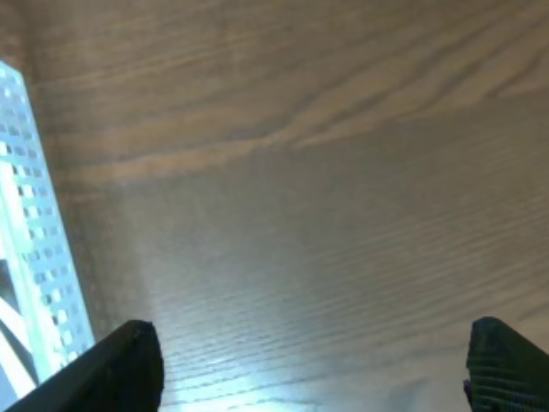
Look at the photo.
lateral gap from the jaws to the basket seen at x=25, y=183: 17.8 cm left
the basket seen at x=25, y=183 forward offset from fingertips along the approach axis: 23.3 cm
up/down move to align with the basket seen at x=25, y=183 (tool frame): 8.3 cm down
